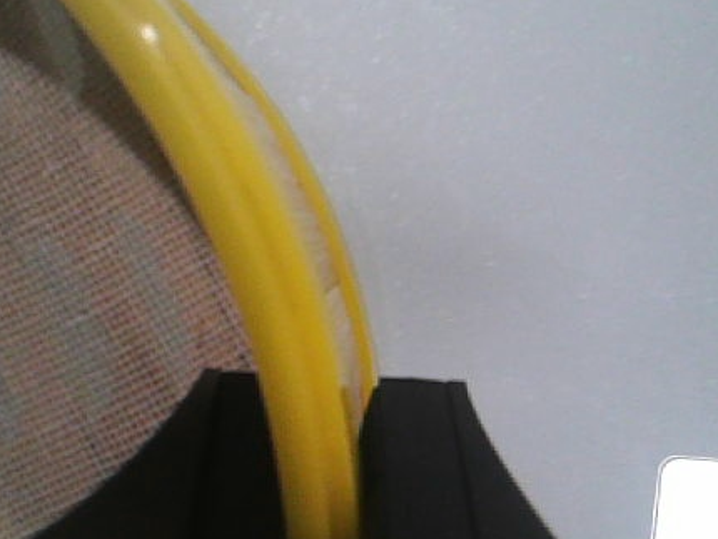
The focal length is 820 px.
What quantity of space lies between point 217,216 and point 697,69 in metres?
0.115

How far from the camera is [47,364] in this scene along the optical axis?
0.152m

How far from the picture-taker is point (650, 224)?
16.3 cm

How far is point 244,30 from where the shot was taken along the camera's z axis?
0.539 ft

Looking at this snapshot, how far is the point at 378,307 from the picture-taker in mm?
167

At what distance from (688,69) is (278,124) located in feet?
0.265

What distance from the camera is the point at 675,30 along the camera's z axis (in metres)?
0.161

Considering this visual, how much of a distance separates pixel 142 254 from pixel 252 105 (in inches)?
1.50

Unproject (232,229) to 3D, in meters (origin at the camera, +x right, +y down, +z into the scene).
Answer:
(-0.013, -0.004, 0.086)

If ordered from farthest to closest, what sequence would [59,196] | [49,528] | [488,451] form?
[59,196], [488,451], [49,528]

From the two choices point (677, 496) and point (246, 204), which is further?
point (677, 496)

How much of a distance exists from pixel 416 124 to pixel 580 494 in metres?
0.081

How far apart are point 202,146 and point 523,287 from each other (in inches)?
3.74

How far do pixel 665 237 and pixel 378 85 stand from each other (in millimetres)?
64

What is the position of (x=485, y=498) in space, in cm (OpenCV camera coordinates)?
(1.4, 2.5, 9.0)

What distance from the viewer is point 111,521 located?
7.9 cm

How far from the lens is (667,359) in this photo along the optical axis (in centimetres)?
16.5

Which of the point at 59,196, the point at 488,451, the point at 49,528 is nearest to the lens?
the point at 49,528

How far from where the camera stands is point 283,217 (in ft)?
0.289

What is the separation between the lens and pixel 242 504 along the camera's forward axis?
86 mm

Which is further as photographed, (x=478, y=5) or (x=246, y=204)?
(x=478, y=5)

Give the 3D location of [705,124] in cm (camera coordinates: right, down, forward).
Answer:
(6.7, -2.8, 16.2)
